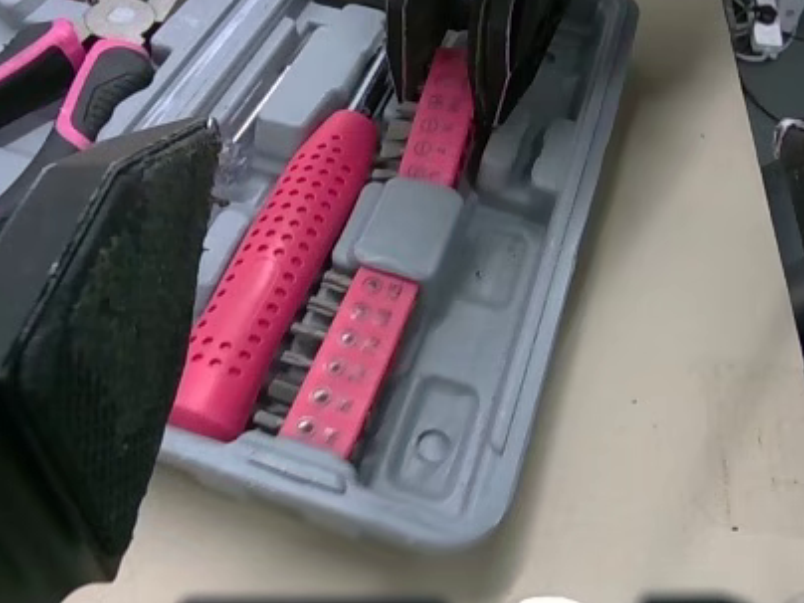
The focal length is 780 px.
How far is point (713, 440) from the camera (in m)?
0.191
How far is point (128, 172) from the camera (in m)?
0.071
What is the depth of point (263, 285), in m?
0.185
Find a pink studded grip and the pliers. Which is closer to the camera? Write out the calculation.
Pink studded grip: at (293, 233), depth ≈ 19.4 cm
Pliers: at (94, 56), depth ≈ 22.5 cm
Compare the depths: 19.4 < 22.5
Closer: pink studded grip
